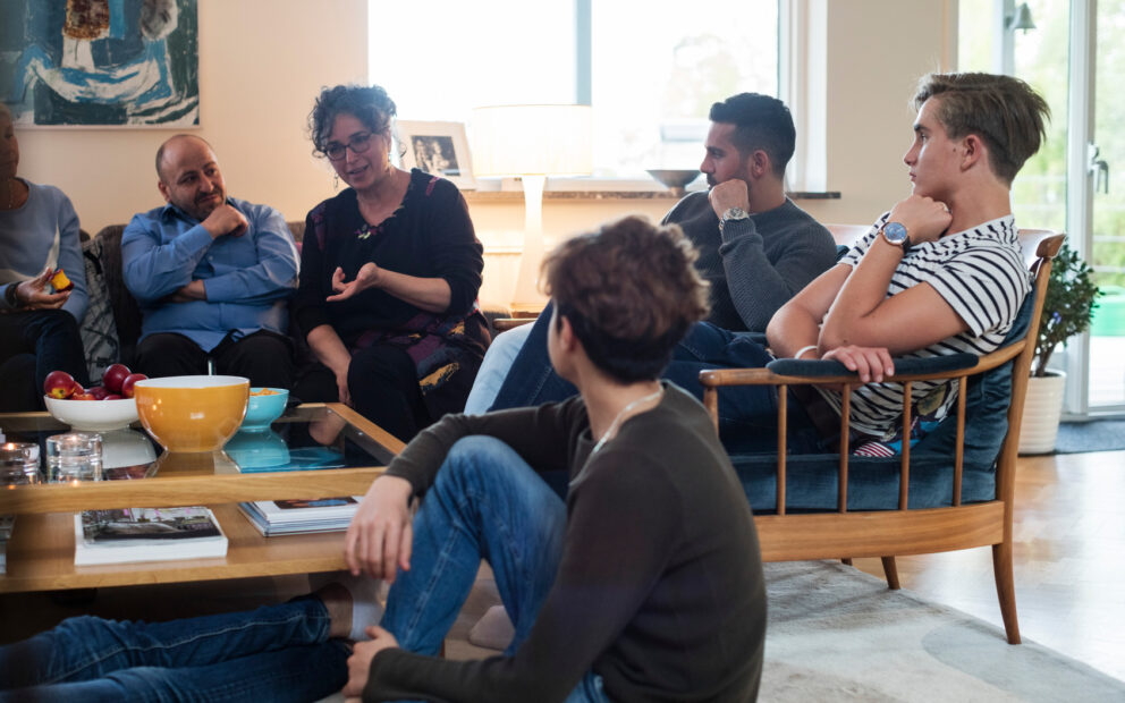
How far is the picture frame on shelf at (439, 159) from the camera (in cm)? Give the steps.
Opposite edges: (399, 155), (470, 155)
Physical size ≈ 26.5 cm
Size in pixels = 470 − 399 = 71 px
Focal length ≈ 1050 px
Distance = focal length × physical size / size in pixels = 1050 × 26.5 / 71 = 391.9 cm
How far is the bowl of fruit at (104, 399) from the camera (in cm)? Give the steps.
Opposite edges: (44, 390), (146, 378)
Physical size ≈ 19.0 cm
Size in pixels = √((146 − 44)² + (390 − 378)²) = 103 px
Distance = focal length × physical size / size in pixels = 1050 × 19.0 / 103 = 193.7 cm
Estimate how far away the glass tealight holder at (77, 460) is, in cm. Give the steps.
Opposite edges: (45, 457), (102, 457)
Physical size ≈ 8.7 cm
Size in pixels = 102 − 45 = 57 px
Distance = focal length × physical size / size in pixels = 1050 × 8.7 / 57 = 160.3 cm
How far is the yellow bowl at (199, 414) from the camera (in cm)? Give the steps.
Opposite edges: (134, 399), (249, 399)
Physical size ≈ 18.5 cm
Size in pixels = 249 − 134 = 115 px
Distance = focal length × physical size / size in pixels = 1050 × 18.5 / 115 = 168.9 cm
